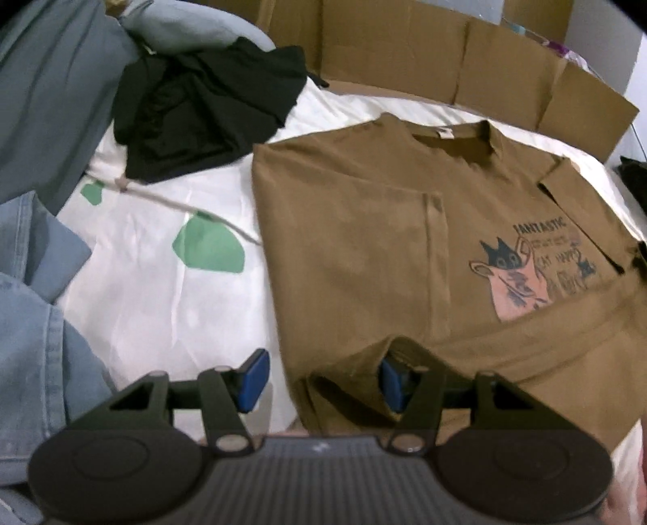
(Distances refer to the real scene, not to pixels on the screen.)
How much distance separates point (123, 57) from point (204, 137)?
0.208 metres

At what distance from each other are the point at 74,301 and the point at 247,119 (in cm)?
26.1

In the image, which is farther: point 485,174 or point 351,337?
point 485,174

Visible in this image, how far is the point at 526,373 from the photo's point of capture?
177 millimetres

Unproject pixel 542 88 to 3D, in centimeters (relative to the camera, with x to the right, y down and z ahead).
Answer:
(44.8, -37.0, 38.7)

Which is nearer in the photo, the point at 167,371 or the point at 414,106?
the point at 167,371

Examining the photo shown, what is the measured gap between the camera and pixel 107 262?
21.8 centimetres

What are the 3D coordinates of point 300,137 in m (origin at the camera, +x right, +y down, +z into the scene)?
(-0.025, -0.137, 0.284)

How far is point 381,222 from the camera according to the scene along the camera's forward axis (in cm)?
24.6

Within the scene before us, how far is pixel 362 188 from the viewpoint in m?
0.265

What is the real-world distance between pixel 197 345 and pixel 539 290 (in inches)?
11.51

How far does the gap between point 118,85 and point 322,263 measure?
0.365 metres

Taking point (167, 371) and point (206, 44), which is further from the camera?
point (206, 44)

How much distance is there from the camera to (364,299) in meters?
0.207

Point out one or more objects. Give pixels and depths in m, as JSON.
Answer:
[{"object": "white sheet", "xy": [162, 307], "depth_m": 0.195}, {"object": "crumpled black garment", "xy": [202, 113], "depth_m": 0.286}, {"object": "brown T-shirt", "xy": [364, 226], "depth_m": 0.242}]

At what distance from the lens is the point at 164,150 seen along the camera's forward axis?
265 millimetres

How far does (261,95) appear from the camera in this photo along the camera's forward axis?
0.993 ft

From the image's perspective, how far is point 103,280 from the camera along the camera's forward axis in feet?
0.682
